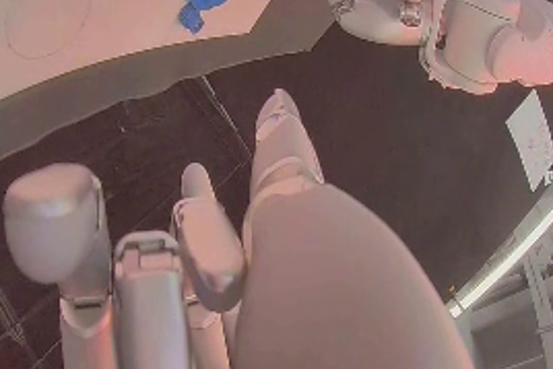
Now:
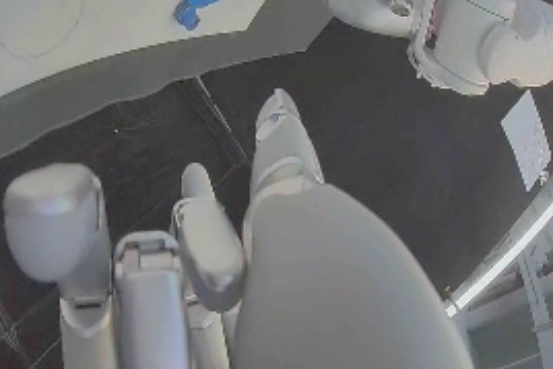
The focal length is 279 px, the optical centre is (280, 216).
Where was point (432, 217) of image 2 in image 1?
[436, 217]
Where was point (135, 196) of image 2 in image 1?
[141, 194]
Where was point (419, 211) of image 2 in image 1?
[423, 211]
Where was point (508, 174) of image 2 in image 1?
[513, 174]
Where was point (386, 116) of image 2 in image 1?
[390, 116]
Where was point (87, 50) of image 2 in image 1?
[94, 51]
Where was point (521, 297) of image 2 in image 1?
[525, 298]
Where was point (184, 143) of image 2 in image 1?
[189, 141]
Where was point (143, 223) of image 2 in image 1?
[146, 222]
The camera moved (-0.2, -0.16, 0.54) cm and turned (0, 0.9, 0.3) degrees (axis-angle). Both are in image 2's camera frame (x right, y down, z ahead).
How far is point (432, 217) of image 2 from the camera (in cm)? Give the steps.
Same point in image 1: (436, 217)
Lens distortion: too large to triangulate
Depth ≈ 105.4 cm
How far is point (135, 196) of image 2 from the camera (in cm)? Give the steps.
Same point in image 1: (141, 194)
Lens distortion: too large to triangulate
Depth ≈ 68.8 cm
